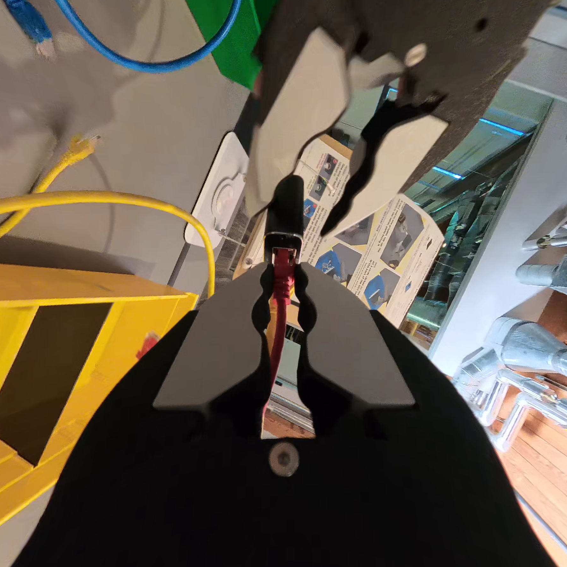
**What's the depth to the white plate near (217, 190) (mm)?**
It's roughly 511 millimetres from the lens.

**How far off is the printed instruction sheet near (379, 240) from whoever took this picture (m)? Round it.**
Estimated at 0.51 metres.

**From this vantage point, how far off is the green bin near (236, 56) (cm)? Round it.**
That's 32 centimetres.

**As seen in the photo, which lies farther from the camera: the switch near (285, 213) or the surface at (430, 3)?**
The switch near (285, 213), I'd say.

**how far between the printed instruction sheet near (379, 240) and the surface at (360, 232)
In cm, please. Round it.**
It comes to 5 centimetres.

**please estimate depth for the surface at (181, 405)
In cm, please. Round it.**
I'd estimate 6 centimetres.

